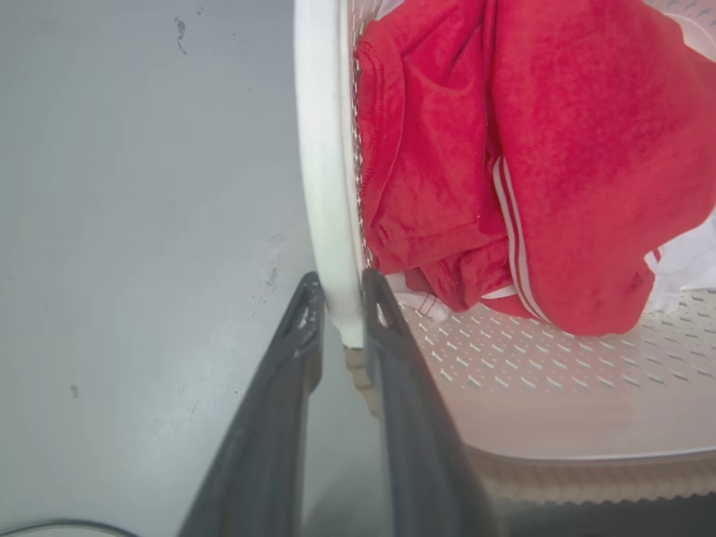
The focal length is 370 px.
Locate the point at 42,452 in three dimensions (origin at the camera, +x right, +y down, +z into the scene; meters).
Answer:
(-0.355, 0.207, 0.395)

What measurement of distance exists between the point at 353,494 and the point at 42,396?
36.2cm

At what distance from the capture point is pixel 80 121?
307mm

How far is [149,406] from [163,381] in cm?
3.3

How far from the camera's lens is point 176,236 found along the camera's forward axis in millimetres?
345

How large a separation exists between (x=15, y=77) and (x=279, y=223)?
26.3cm

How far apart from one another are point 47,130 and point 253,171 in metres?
0.184

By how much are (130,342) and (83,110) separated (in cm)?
22.9

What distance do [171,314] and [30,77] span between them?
0.245m

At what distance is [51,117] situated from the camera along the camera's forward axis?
0.305 meters

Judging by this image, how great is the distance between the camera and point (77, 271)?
0.377 m

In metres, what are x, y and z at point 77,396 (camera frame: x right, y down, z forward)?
(-0.306, 0.140, 0.389)

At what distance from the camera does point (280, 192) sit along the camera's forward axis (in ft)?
1.170

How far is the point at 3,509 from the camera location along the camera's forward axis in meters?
0.396

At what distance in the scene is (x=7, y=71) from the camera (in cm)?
29.6

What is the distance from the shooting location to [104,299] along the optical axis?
0.380 meters

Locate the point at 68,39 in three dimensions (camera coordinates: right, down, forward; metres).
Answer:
(-0.251, -0.198, 0.294)

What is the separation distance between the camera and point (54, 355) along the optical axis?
1.266 ft
